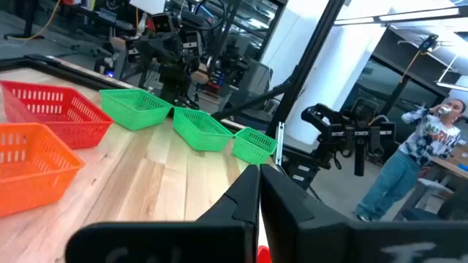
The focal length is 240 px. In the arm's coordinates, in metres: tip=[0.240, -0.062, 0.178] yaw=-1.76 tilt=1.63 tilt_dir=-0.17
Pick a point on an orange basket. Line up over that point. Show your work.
Orange basket: at (41, 164)
Spot straight below the gripper: below the picture
Gap right in the picture ≈ -0.217 m
Gap up in the picture ≈ 0.190 m
Picture right, in the arm's axes = (cos(yaw), sin(yaw)) = (cos(-1.76), sin(-1.76)) = (-0.188, -0.982)
Picture up, in the arm's axes = (-sin(yaw), cos(yaw)) = (0.982, -0.188)
Move = gap right · picture right + gap up · picture up = -0.217 · (-0.188, -0.982) + 0.190 · (0.982, -0.188) = (0.227, 0.177) m
New position = tip + move = (0.240, -0.062) + (0.227, 0.177) = (0.467, 0.115) m
Length of the move = √(0.227² + 0.177²) = 0.288 m
Lined up before the move (within 0.02 m)? 0.288 ≥ 0.02, so no
